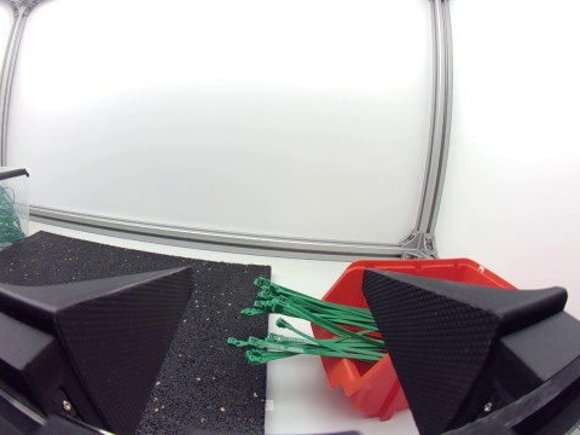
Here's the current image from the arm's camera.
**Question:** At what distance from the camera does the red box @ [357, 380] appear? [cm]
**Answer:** About 19 centimetres.

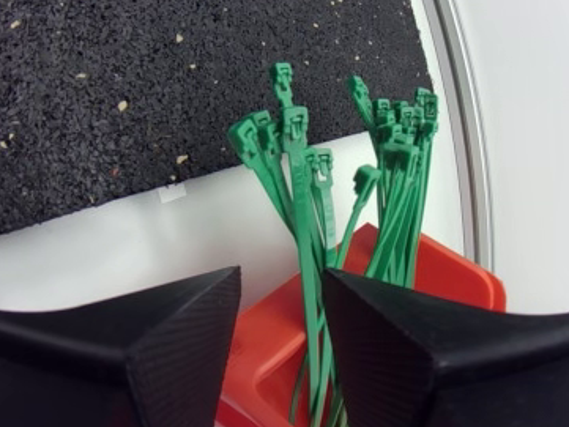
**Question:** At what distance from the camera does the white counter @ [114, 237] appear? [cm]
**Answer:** About 15 centimetres.

